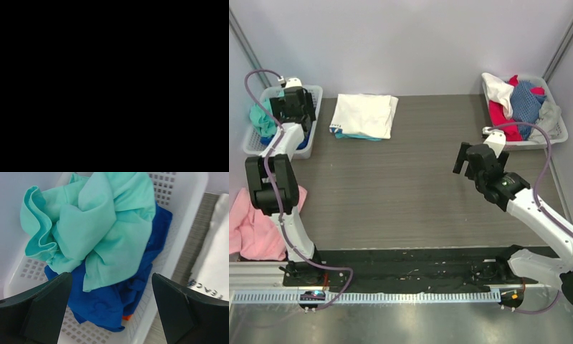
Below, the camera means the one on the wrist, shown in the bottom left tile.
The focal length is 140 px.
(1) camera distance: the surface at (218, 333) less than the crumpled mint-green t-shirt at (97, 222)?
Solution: Yes
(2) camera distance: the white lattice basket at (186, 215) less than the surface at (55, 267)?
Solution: Yes
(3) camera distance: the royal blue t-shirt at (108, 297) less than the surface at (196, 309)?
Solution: No
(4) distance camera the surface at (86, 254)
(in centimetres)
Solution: Roughly 20.8 centimetres
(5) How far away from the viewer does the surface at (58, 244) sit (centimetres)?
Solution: Roughly 22.5 centimetres
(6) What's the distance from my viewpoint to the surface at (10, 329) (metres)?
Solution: Roughly 0.062 metres
